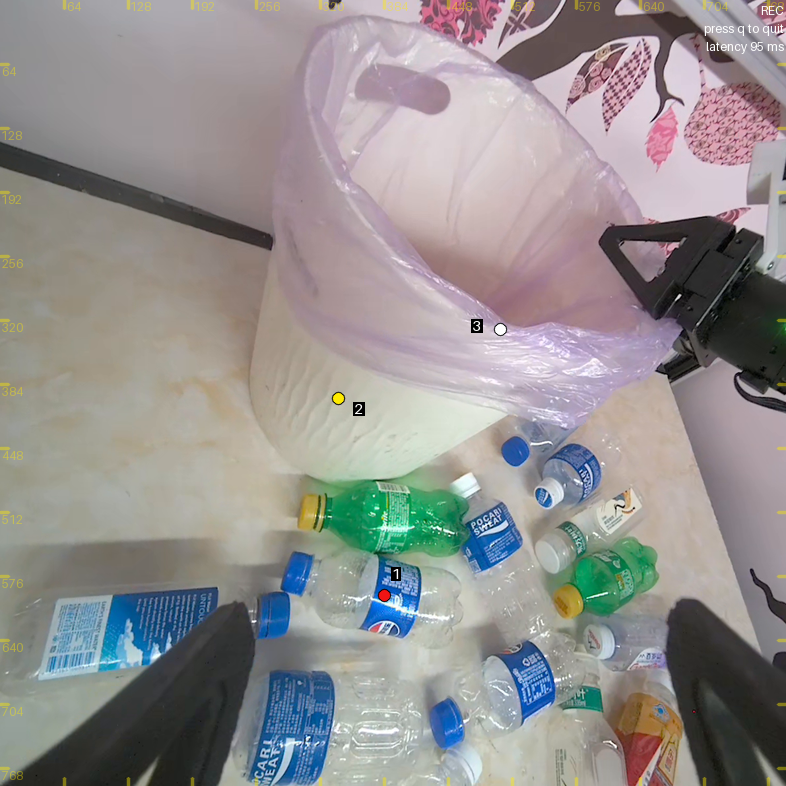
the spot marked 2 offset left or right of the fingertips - left: 0.079 meters
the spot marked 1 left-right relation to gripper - left
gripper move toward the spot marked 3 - right: 0.024 meters / up: 0.011 meters / forward: 0.140 meters
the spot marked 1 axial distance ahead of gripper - 0.193 meters
